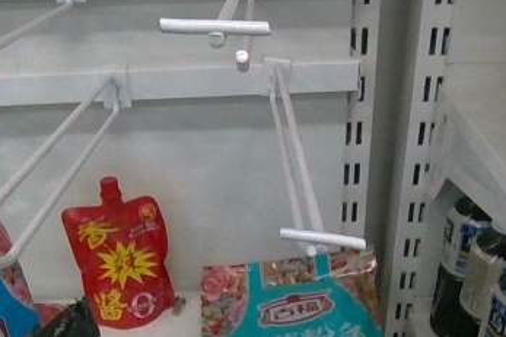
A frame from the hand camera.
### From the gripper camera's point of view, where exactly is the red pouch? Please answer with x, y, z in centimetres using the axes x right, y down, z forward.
(-16.3, 4.8, 59.8)

